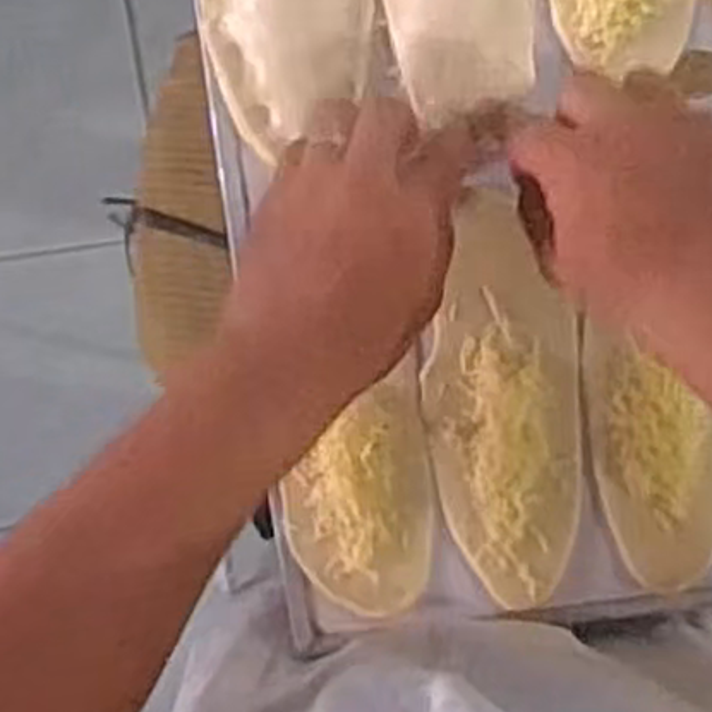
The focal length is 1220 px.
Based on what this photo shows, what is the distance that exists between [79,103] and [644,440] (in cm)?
92.1

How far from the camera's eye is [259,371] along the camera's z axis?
0.48 m

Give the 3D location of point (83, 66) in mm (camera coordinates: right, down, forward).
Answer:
(-289, -308, 1314)

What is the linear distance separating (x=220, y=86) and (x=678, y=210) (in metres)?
0.22

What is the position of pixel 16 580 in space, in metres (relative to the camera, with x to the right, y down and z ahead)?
(-0.120, 0.079, 0.436)

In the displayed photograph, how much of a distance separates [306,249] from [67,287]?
3.033ft

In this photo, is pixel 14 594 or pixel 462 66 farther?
pixel 462 66

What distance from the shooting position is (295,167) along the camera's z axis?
51.2cm

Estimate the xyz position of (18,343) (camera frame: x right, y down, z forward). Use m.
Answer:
(-0.377, -0.013, 1.382)

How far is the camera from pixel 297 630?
0.60 metres

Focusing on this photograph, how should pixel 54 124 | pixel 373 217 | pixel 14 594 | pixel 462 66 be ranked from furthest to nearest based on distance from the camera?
pixel 54 124
pixel 462 66
pixel 373 217
pixel 14 594

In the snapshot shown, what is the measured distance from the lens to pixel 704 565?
584mm

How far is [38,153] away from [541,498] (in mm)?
919

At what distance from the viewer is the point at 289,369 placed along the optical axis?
484 millimetres

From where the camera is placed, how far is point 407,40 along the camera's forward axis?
1.814 ft

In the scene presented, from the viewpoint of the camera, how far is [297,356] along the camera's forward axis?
0.48 metres

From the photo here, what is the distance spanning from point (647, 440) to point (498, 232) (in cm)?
12.1

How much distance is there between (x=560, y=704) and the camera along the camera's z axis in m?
0.44

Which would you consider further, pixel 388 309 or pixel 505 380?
pixel 505 380

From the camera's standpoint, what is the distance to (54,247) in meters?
1.35

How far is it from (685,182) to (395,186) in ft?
0.37

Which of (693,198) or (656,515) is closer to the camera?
(693,198)

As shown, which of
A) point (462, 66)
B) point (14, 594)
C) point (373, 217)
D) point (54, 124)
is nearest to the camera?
point (14, 594)
